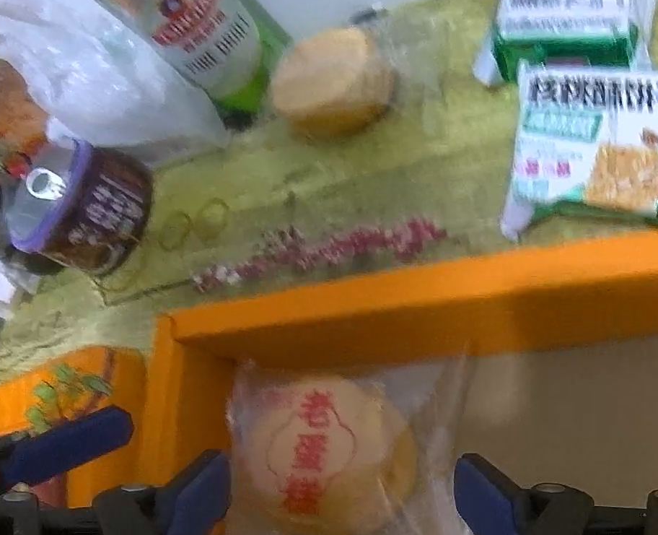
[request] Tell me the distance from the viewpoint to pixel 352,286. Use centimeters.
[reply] 21.8 cm.
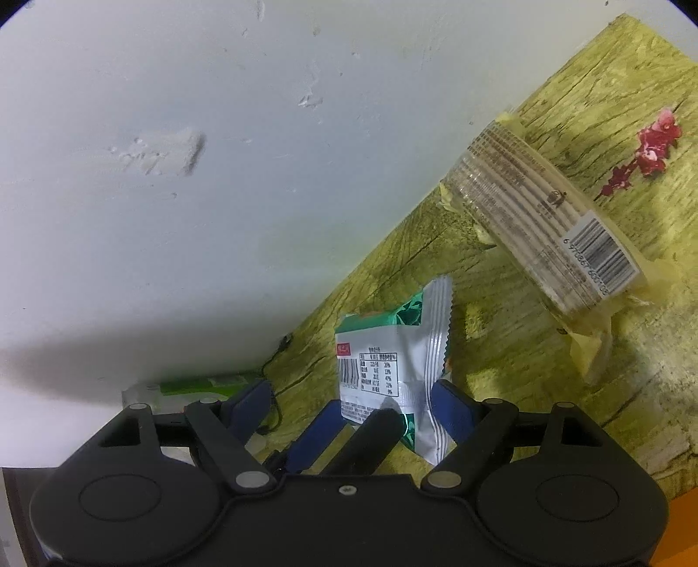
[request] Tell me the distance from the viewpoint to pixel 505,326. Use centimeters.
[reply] 16.6 cm.
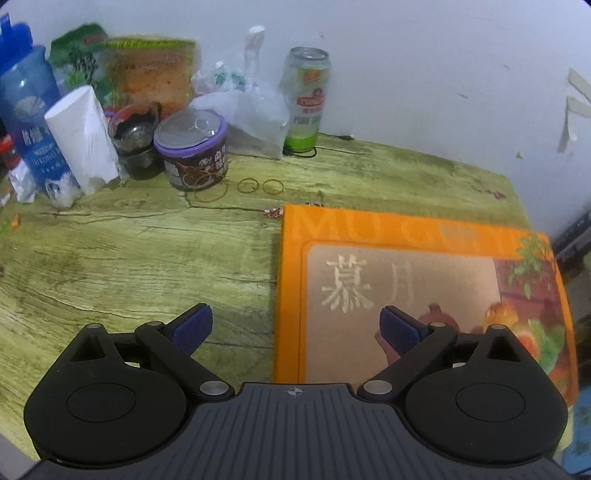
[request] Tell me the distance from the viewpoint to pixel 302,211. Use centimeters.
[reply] 25.3 cm.
